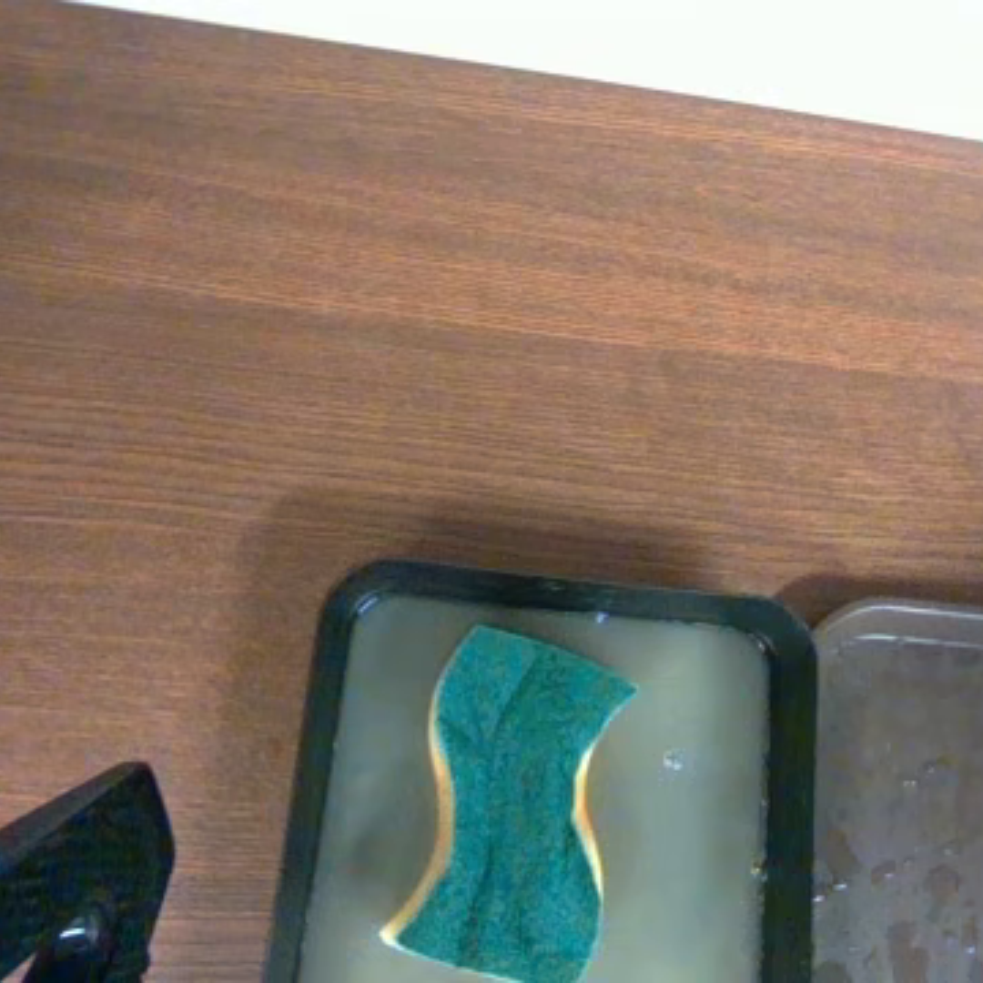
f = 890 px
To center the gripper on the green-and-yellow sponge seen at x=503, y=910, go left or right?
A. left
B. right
A
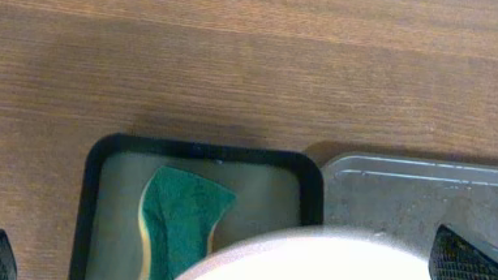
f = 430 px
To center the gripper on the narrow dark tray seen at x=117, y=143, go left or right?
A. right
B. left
B
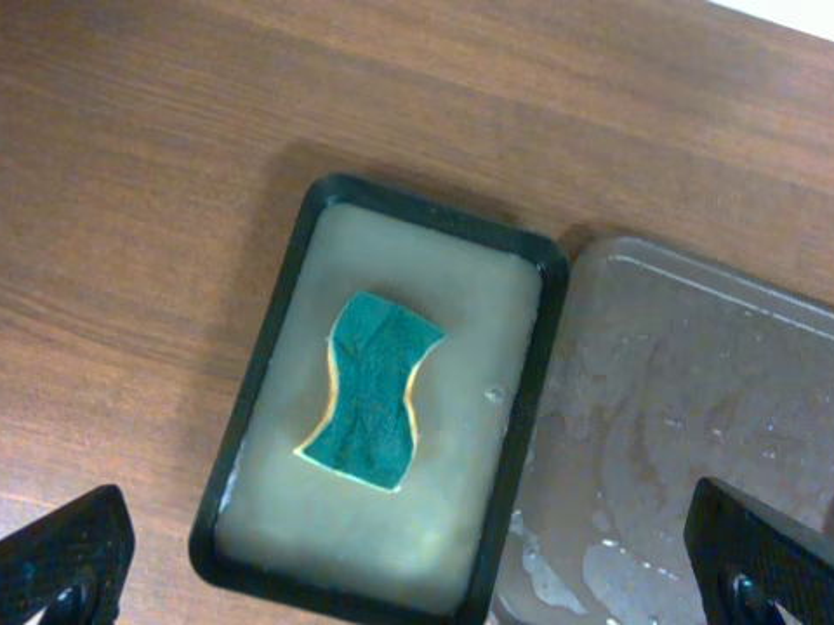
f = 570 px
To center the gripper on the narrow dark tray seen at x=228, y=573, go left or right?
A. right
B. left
B
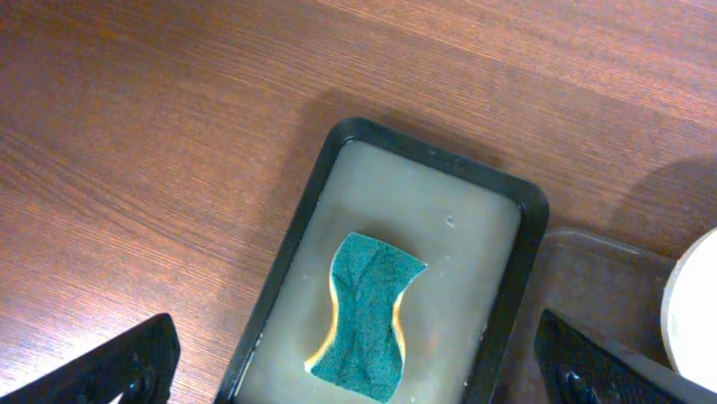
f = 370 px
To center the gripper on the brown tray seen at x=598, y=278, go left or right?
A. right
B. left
A
